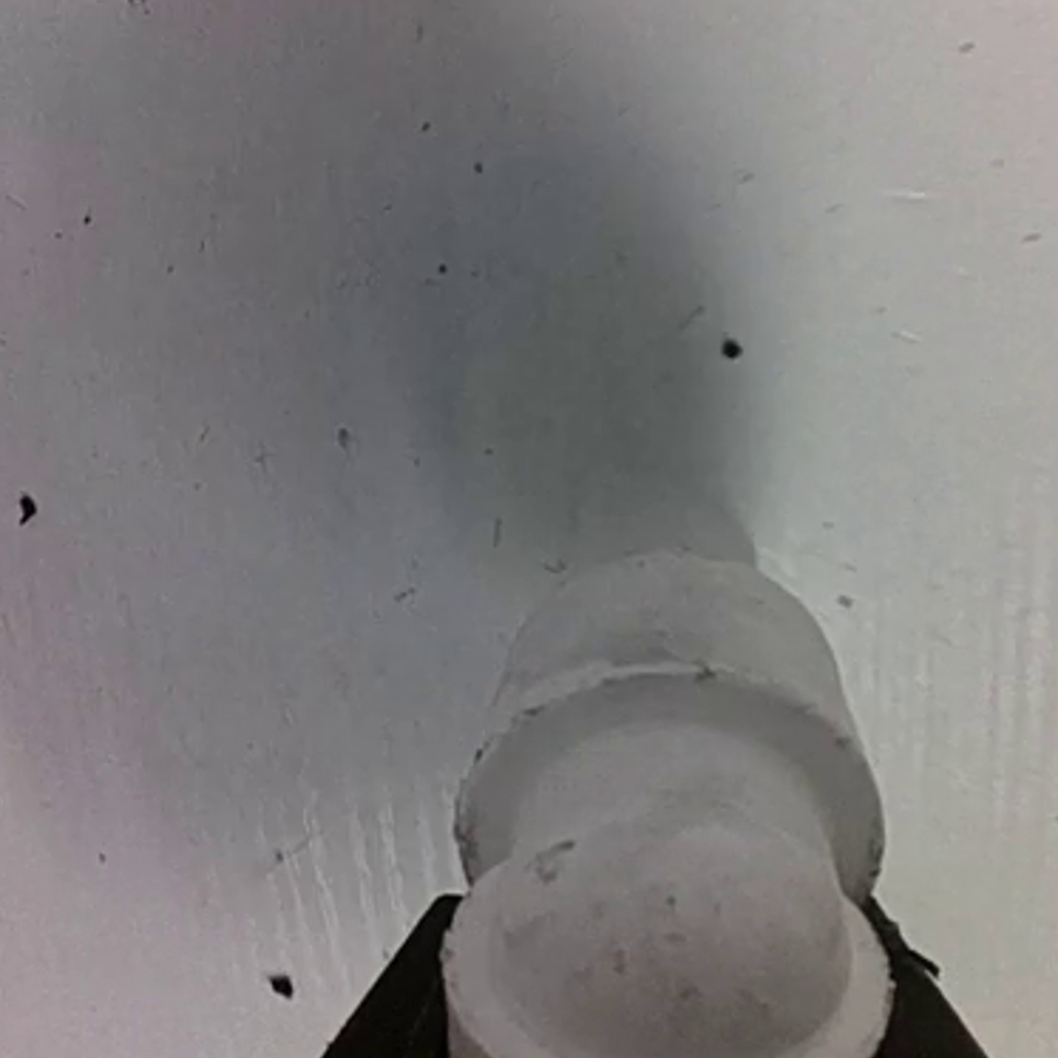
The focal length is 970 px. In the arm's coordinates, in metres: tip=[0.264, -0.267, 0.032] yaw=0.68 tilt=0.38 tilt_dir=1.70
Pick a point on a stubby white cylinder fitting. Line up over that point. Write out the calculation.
Stubby white cylinder fitting: pixel (670, 968)
Where the gripper would land: (616, 788)
Error right in the picture: about -0.007 m (as if seen from straight overhead; perspective puts the point's pixel right of the landing spot)
Error up in the picture: about 0.023 m (as if seen from straight overhead; perspective puts the point's pixel below the landing spot)
Picture right, in the arm's axes = (cos(yaw), sin(yaw)) = (cos(0.68), sin(0.68)) = (0.778, 0.629)
Picture up, in the arm's axes = (-sin(yaw), cos(yaw)) = (-0.629, 0.778)
Move = error right * picture right + error up * picture up = -0.007 * (0.778, 0.629) + 0.023 * (-0.629, 0.778) = (-0.020, 0.013) m
Goal = tip + move = (0.264, -0.267) + (-0.020, 0.013) = (0.244, -0.254) m
Length of the move = sqrt((-0.020)^2 + 0.013^2) = 0.024 m
Lined up already (within 0.02 m)? 0.024 >= 0.02, so no
